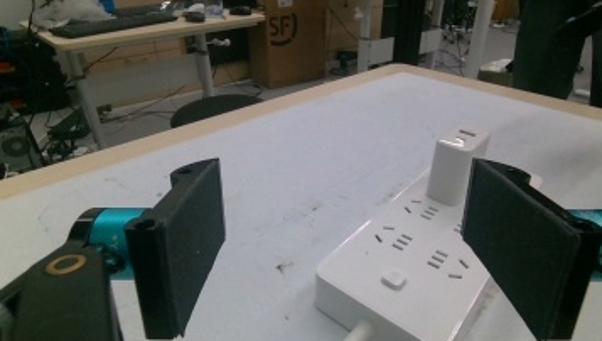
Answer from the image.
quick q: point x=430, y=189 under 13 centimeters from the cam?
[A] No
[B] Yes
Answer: A
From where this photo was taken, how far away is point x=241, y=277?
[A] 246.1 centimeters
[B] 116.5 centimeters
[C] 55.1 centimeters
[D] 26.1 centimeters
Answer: D
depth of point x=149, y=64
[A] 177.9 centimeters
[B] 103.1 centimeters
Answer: A
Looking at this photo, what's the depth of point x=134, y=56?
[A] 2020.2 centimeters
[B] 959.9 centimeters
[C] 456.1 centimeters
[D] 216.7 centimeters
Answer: D
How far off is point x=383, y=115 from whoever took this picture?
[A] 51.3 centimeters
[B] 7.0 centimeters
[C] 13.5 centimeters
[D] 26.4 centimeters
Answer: A
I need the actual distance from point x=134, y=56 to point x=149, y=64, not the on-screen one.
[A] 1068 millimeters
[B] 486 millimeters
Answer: B
